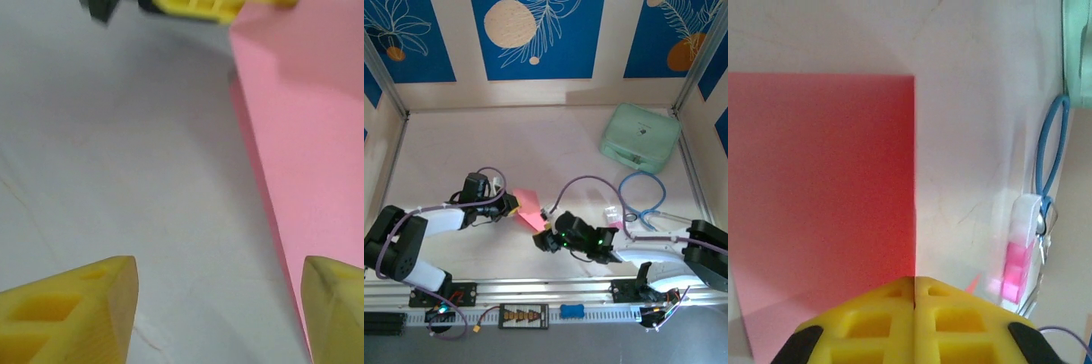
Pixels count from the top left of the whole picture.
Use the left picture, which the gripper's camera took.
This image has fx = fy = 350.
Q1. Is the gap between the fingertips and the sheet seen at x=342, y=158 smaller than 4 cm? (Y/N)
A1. N

